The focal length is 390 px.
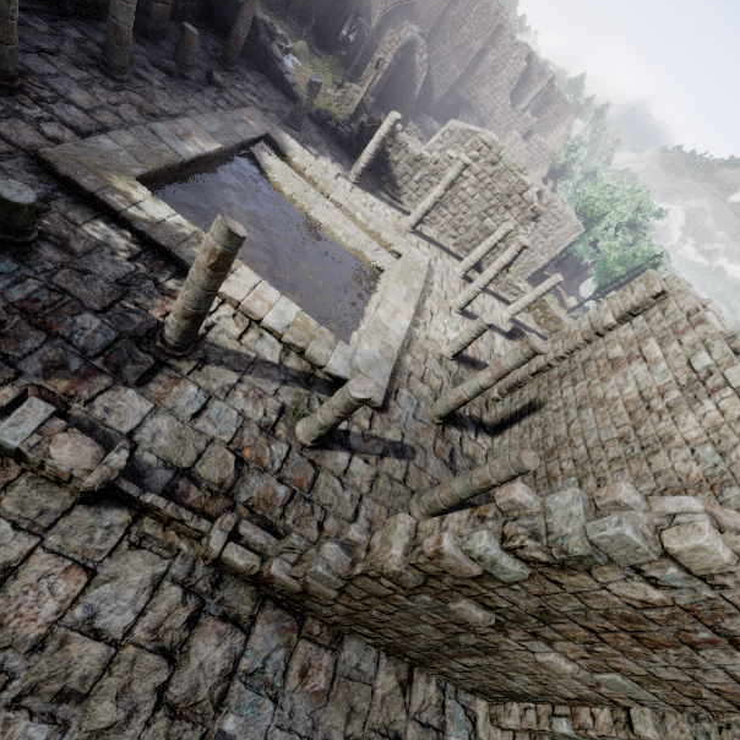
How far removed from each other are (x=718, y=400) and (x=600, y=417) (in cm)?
263

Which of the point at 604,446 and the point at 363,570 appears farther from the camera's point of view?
the point at 604,446

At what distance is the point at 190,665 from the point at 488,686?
17.7ft

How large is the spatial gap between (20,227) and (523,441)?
44.2ft

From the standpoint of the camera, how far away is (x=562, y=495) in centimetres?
431

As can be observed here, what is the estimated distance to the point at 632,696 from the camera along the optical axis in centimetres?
573

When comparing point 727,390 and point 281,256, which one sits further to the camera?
point 281,256

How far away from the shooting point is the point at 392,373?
12.3 m

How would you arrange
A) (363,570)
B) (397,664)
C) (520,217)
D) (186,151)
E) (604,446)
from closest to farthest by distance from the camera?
1. (363,570)
2. (397,664)
3. (604,446)
4. (186,151)
5. (520,217)

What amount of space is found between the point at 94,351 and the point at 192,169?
766 centimetres

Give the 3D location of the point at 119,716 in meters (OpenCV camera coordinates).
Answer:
(-3.18, 4.40, 4.89)

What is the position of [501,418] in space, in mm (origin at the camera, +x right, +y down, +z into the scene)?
(4874, 1805, 14446)

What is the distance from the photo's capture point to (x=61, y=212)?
842 centimetres

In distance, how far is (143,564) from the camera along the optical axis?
5.90 m

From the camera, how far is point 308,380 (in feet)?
32.7

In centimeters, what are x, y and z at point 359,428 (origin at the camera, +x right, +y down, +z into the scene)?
(-27, 152, 1016)

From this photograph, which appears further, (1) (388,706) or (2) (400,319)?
(2) (400,319)

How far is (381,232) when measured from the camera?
55.3 ft

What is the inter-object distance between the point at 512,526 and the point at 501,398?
452 inches

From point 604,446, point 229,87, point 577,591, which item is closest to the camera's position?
point 577,591

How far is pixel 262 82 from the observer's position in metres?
18.7

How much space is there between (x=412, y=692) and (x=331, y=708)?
5.64ft

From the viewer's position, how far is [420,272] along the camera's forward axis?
16.6 meters
